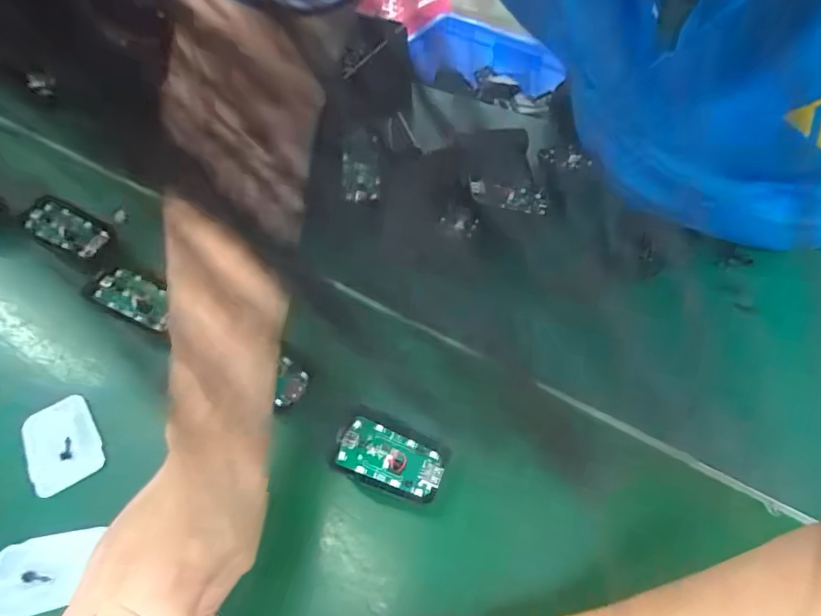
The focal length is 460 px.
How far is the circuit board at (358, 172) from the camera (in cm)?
39.8
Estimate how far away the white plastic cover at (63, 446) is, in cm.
32.5
